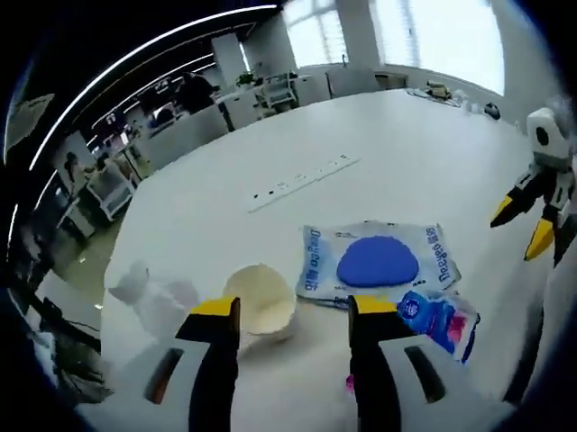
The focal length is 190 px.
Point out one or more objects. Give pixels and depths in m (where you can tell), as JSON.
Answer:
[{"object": "clear plastic bottle", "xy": [155, 295]}, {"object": "big white table", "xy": [388, 144], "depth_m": 0.453}, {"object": "long socket strip", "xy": [299, 176], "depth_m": 0.412}, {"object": "blue tissue pack", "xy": [435, 317], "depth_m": 0.130}, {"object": "cream bowl", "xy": [261, 299], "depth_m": 0.176}]

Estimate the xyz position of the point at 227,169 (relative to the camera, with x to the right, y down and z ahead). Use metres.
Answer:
(-0.192, -0.130, 0.516)

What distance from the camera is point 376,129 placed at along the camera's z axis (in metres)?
0.53

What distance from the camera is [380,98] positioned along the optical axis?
2.805ft

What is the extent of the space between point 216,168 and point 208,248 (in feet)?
1.03

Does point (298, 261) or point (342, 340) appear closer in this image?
point (342, 340)

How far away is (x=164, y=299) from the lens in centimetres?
9.6

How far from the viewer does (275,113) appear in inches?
113.44

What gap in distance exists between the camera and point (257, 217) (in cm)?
34.6

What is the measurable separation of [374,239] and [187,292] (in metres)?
0.23

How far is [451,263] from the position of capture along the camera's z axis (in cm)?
17.9

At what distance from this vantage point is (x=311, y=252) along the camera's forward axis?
0.24 metres

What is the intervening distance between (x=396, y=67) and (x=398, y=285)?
272.9cm

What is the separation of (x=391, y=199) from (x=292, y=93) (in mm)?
3145

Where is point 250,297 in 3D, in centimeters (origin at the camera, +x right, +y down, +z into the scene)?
(-4.4, 8.2, 17.3)

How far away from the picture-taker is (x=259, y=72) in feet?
13.18

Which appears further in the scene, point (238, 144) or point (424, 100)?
point (424, 100)

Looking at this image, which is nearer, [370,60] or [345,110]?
[345,110]
